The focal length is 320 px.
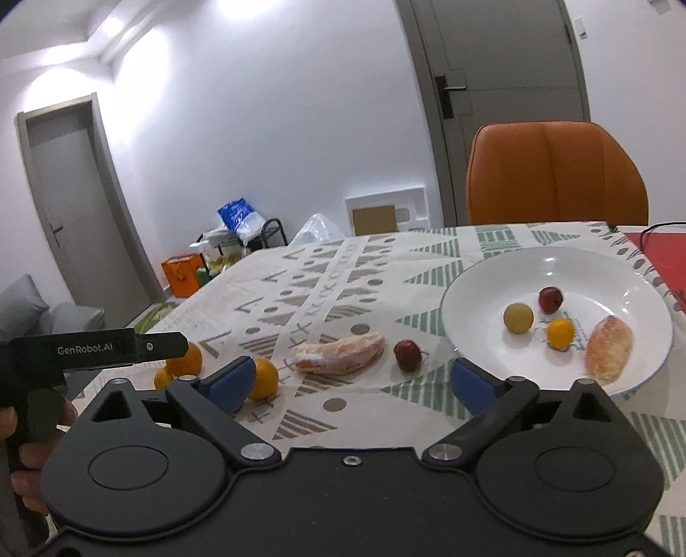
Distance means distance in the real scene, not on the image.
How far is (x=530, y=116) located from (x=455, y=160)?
1.564 feet

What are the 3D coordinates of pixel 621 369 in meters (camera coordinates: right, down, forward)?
(0.200, 0.065, 0.168)

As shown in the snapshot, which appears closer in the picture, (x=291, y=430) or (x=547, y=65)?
(x=291, y=430)

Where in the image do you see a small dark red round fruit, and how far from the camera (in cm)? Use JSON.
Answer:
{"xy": [407, 354], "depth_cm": 24.9}

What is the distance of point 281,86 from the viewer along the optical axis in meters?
1.574

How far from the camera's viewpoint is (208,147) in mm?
1912

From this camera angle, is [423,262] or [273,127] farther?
[273,127]

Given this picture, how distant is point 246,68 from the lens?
1561mm

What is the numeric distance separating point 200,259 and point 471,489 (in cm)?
235.2

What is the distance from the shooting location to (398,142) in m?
1.563

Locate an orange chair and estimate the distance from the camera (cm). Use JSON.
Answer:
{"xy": [553, 171], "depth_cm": 61.8}

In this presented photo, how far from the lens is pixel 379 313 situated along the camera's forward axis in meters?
0.328

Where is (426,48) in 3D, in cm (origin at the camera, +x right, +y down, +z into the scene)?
(37.2, -117.8, 125.5)

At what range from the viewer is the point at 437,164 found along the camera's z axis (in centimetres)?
155.3

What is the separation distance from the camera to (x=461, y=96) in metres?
1.336

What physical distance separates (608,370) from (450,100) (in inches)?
62.00

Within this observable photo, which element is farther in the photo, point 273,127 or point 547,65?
point 273,127

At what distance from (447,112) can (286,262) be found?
1.329 metres

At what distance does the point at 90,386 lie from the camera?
316mm

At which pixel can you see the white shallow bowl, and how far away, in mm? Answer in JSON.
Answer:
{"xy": [471, 282], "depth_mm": 289}
